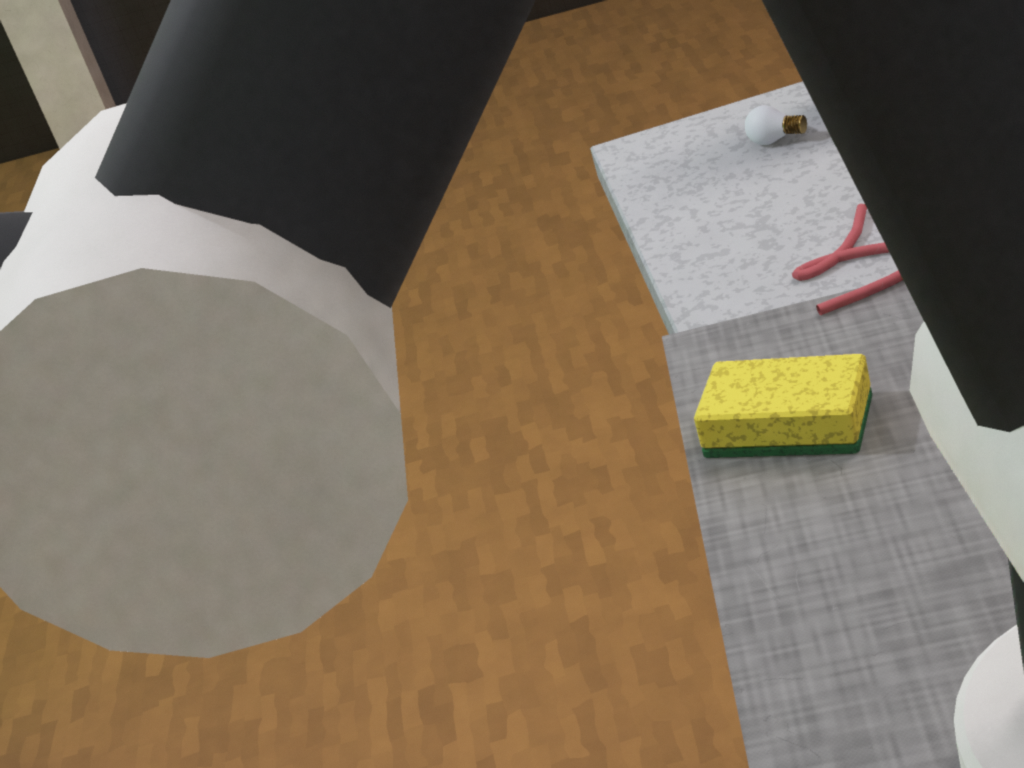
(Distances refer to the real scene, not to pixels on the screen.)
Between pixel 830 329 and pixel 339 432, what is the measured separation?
625mm

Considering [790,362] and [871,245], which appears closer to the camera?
[790,362]

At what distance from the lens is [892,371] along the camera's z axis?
2.866 ft

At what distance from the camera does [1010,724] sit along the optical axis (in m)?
0.595

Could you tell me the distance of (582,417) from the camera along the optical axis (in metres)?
2.288

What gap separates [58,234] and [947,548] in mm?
509

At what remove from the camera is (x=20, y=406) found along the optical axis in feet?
1.098

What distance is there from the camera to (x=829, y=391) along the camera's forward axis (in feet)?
2.704

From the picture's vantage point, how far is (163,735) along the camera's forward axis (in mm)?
1941

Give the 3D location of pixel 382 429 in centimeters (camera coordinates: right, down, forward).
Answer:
(-2.9, 1.0, 34.7)

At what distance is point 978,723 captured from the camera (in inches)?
23.61

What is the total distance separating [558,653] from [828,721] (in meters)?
1.217

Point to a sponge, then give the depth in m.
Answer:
(785, 407), 0.823 m

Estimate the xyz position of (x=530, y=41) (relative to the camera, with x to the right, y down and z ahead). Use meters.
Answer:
(0.044, -0.816, 3.721)

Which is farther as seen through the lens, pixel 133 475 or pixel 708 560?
pixel 708 560

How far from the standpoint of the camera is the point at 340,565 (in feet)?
1.195

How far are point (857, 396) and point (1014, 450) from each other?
1.112 ft

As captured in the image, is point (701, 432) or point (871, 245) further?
point (871, 245)
